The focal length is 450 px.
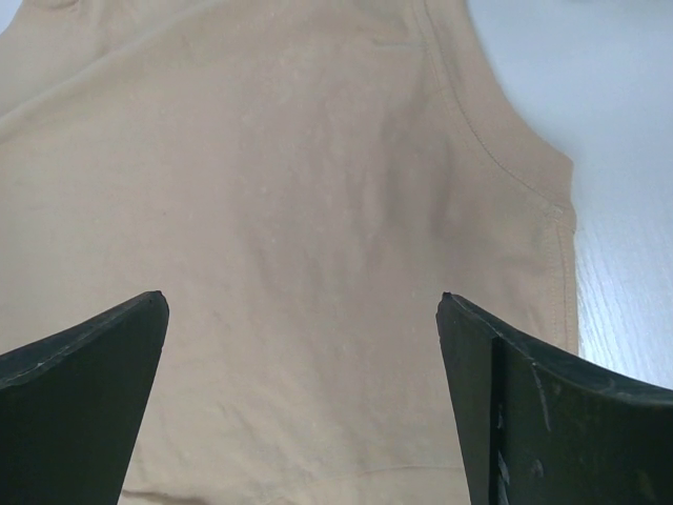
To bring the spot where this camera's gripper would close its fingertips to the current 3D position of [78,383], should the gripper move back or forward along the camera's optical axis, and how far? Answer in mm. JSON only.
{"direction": "back", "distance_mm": 55}

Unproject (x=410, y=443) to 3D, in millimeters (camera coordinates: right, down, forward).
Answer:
(43, 112, 267)

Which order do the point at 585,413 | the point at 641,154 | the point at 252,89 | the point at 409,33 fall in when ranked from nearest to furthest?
1. the point at 585,413
2. the point at 641,154
3. the point at 409,33
4. the point at 252,89

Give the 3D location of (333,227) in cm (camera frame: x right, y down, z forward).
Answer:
(-0.2, -1.5, 28.2)

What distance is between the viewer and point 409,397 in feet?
0.876

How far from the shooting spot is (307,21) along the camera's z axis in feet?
0.942

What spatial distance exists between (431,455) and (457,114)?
19.6 cm

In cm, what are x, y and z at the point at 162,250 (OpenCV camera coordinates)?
(-12.7, -0.1, 32.4)

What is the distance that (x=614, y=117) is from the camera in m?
0.234

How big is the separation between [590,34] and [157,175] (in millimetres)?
283

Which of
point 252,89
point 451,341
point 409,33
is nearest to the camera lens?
point 451,341

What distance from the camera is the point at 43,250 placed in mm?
363

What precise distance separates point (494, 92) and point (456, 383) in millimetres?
184

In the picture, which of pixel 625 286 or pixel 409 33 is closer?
pixel 625 286

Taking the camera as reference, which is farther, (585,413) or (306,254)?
(306,254)

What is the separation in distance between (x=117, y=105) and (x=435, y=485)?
1.129 ft

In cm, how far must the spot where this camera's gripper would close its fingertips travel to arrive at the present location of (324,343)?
14.1

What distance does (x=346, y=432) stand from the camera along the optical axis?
27.9 cm

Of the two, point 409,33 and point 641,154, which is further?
point 409,33

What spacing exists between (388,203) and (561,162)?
0.308 feet

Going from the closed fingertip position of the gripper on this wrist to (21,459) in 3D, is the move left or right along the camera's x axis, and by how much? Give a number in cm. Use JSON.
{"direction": "left", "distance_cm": 4.2}

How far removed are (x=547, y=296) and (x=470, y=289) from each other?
39 mm

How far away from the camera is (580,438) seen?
0.068 m

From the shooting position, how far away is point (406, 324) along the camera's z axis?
268 mm

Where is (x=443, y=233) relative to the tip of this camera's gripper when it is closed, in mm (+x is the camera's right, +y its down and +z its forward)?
(74, -28, 112)

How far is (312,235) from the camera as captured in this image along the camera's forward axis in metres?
0.286

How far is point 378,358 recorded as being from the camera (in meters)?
0.273
